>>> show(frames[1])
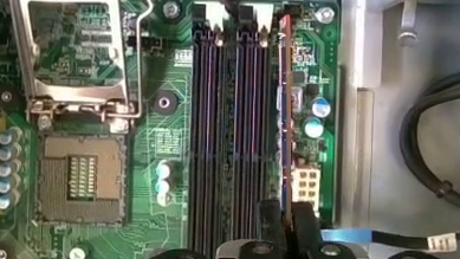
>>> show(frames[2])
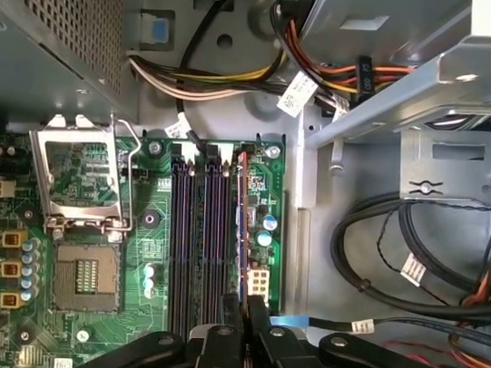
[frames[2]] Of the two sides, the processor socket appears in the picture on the left.
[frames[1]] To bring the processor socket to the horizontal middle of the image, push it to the right.
